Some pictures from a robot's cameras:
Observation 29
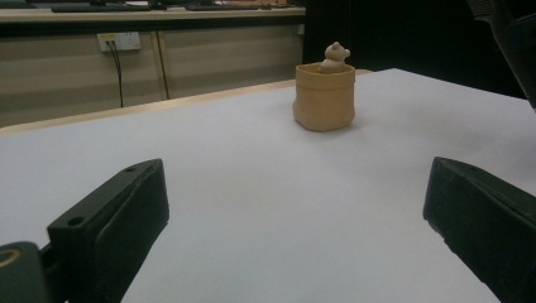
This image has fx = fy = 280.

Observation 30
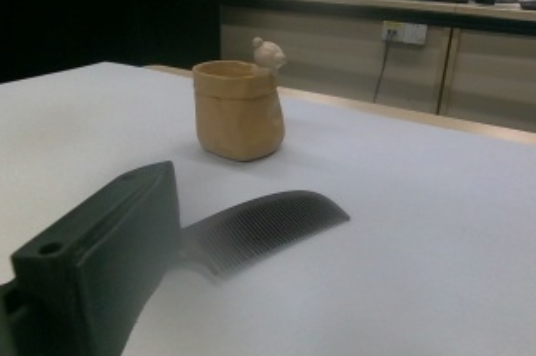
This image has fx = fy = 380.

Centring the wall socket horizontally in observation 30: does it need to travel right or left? left
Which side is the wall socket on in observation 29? left
